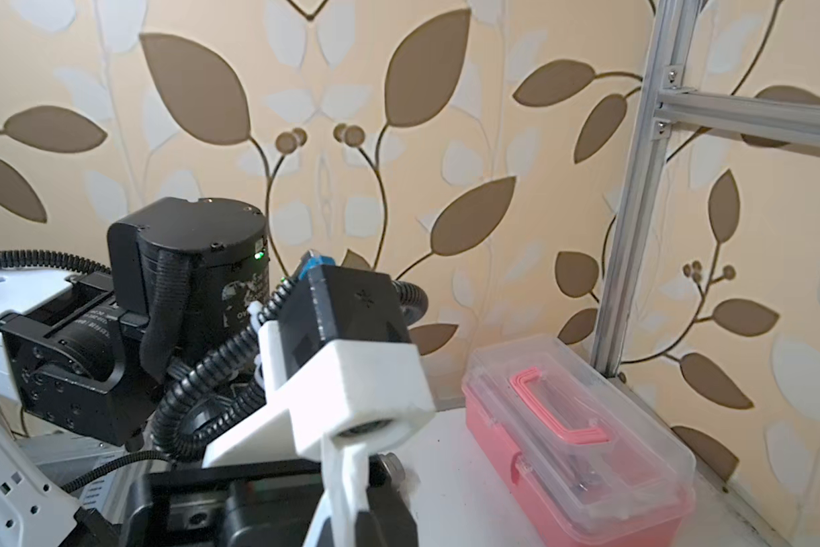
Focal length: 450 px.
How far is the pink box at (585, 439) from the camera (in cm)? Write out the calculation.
True span: about 17.8 cm
Edges: (510, 490), (637, 405)
Span in the image = sqrt((637 - 510)^2 + (490 - 405)^2) = 153 px
Distance from the camera = focal length * true span / span in the image = 450 * 17.8 / 153 = 52.4 cm
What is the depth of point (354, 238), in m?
0.665
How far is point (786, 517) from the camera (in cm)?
50.5
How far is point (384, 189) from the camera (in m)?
0.643
